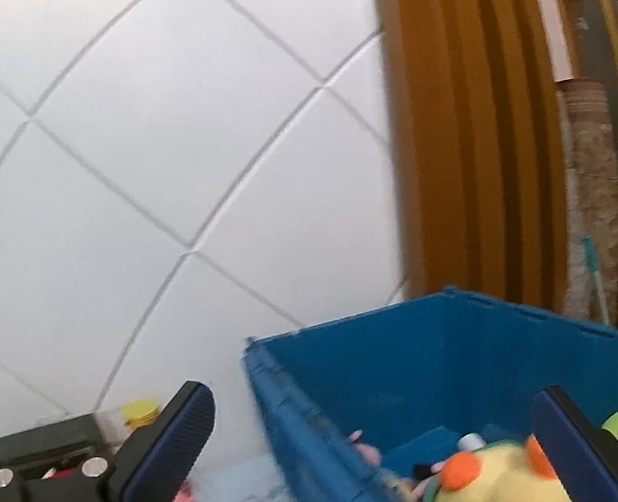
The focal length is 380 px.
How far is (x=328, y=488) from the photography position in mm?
261

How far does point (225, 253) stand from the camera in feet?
2.299

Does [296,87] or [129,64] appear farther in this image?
[296,87]

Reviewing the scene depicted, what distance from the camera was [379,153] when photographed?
799 millimetres

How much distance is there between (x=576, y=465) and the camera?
6.3 centimetres

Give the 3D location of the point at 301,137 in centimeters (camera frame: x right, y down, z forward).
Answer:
(-2.0, -22.5, 73.4)

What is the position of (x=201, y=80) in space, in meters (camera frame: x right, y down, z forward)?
(-0.212, -0.321, 0.653)

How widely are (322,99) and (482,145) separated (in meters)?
0.343

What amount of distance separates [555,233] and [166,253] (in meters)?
0.900

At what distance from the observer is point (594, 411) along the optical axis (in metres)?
0.382

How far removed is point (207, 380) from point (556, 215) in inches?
35.78

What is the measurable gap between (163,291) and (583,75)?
154.7 centimetres

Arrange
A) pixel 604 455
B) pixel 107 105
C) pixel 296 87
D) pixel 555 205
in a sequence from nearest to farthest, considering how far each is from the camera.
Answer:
1. pixel 604 455
2. pixel 107 105
3. pixel 296 87
4. pixel 555 205

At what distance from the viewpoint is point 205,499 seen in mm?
584

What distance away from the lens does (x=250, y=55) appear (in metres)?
0.679

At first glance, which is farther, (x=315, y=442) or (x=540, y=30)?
(x=540, y=30)

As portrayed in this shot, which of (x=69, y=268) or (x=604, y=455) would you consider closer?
(x=604, y=455)

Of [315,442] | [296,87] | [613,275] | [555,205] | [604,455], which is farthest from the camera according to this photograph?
[613,275]

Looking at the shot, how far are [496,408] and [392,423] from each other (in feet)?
0.666

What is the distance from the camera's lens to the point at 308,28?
2.337ft

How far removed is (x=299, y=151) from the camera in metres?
0.735

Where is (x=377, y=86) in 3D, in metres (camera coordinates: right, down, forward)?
(0.141, -0.366, 0.781)

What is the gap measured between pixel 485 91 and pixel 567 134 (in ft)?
1.451
